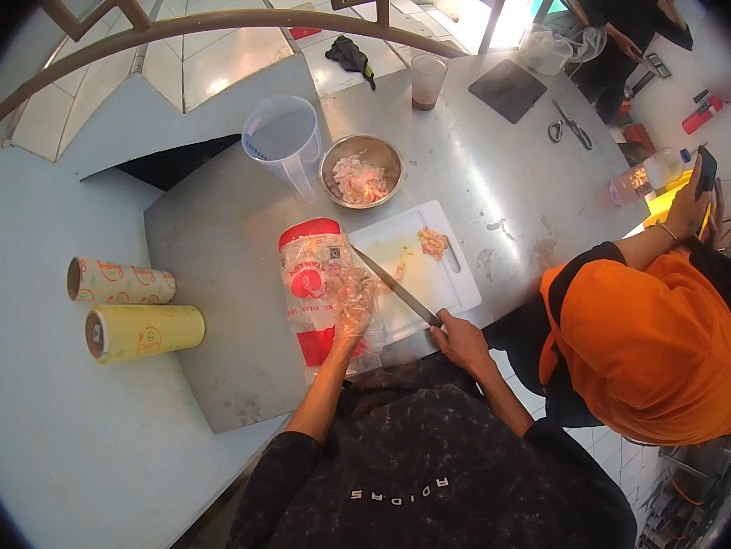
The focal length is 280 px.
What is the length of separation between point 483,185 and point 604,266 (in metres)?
0.397

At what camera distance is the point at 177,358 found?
0.612m

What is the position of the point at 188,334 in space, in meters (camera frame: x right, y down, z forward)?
(-0.406, 0.134, 0.538)

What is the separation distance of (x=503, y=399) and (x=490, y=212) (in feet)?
1.337

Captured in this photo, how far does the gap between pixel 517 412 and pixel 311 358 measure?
0.423 m

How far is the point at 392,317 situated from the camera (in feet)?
1.885

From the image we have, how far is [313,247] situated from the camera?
55.6cm

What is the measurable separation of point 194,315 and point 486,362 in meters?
0.641

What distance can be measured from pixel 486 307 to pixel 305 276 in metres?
0.390

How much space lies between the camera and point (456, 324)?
1.577ft

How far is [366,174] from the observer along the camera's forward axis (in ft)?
1.890

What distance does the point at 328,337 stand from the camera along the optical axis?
1.838 ft

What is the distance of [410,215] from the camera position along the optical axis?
599mm

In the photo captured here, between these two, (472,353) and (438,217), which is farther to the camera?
(438,217)

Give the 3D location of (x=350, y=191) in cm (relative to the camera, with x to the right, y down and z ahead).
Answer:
(-3.3, -18.0, 58.7)

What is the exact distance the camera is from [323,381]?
0.403 m

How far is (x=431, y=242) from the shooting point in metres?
0.577

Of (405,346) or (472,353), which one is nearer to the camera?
(472,353)

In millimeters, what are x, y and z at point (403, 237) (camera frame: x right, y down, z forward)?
(80, -78, 590)

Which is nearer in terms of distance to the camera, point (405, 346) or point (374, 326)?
point (374, 326)

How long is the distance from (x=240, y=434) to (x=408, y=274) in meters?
0.709
